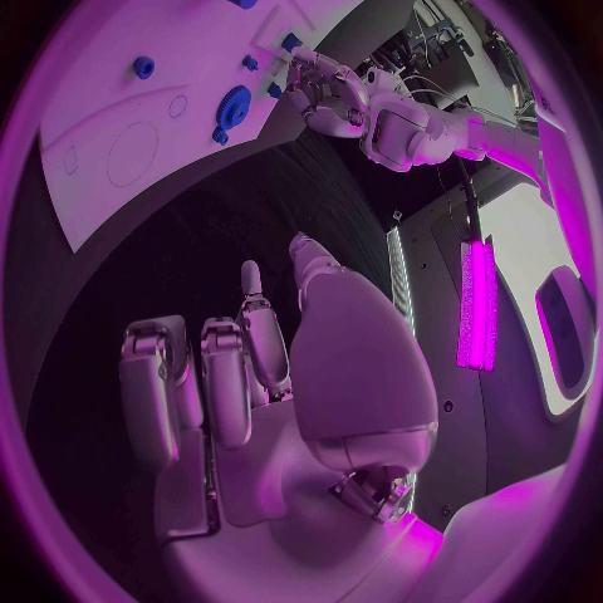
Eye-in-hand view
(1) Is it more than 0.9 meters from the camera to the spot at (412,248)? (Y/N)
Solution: Y.
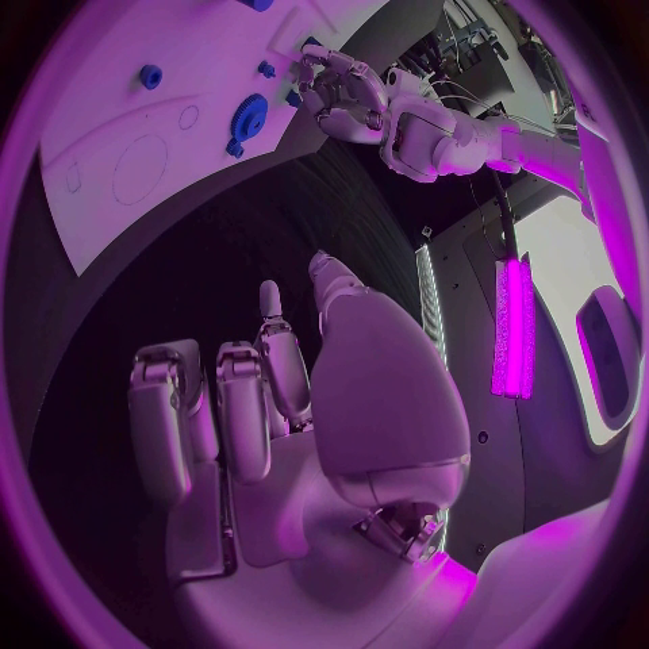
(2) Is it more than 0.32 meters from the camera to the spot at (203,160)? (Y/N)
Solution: N.
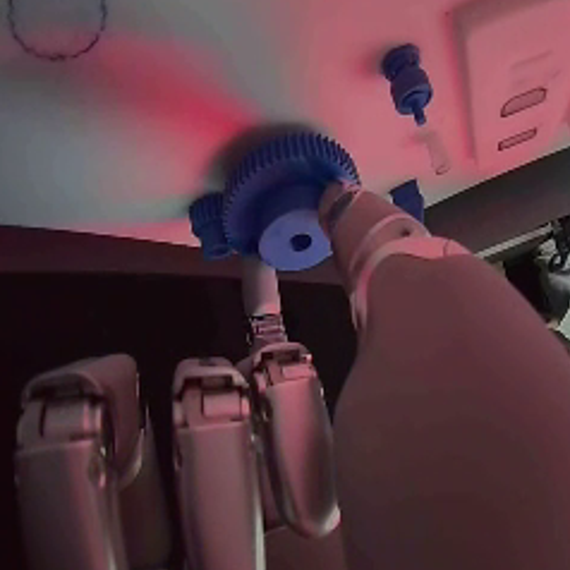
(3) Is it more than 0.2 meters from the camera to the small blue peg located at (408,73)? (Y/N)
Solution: N.
